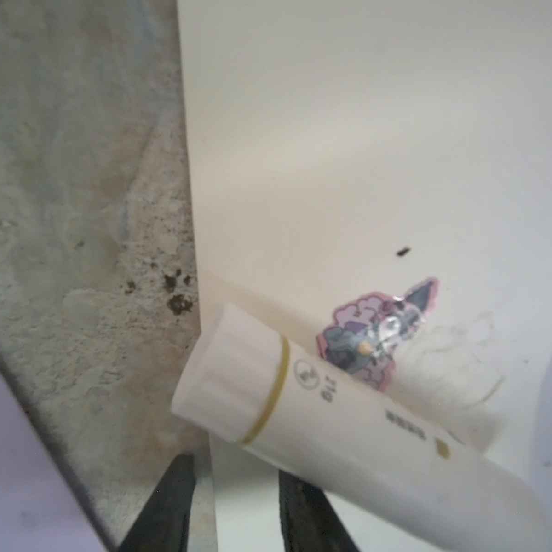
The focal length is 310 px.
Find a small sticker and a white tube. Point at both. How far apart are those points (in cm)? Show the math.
Small sticker: pixel (379, 335), depth ≈ 8.3 cm
White tube: pixel (327, 425), depth ≈ 6.4 cm
Offset in the image plane ≈ 2.5 cm
Depth offset = 8.3 − 6.4 = 1.9 cm
Total distance = √(offset in the image plane² + depth offset²) = √(2.5² + 1.9²) = 3.1 cm
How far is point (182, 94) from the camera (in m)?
0.071
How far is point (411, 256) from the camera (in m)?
0.077
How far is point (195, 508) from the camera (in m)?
0.098
